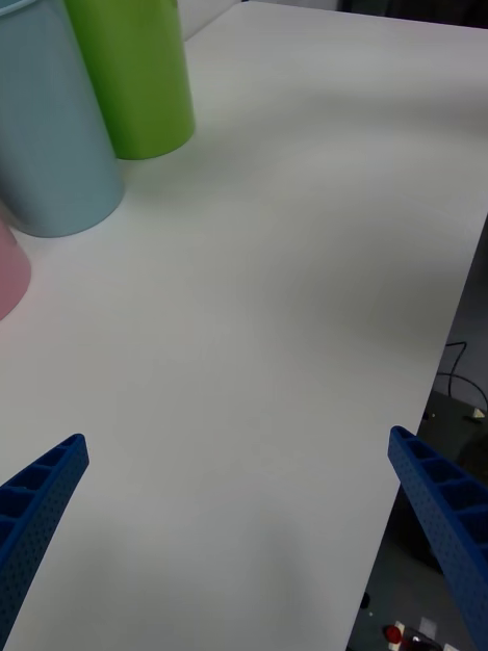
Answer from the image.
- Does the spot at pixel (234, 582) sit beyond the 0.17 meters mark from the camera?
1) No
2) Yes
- 2
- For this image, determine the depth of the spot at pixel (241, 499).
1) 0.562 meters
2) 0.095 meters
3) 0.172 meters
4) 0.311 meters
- 4
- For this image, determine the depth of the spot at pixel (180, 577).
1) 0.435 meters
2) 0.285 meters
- 2
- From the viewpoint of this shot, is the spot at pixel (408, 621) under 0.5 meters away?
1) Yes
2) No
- 2
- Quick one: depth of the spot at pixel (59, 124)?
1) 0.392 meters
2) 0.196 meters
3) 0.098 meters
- 1
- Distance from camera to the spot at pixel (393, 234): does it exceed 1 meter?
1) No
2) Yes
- 1
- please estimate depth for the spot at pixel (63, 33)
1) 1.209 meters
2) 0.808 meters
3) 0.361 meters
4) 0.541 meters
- 3
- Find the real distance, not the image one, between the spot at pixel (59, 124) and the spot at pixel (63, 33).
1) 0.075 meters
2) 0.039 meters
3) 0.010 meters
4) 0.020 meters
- 1
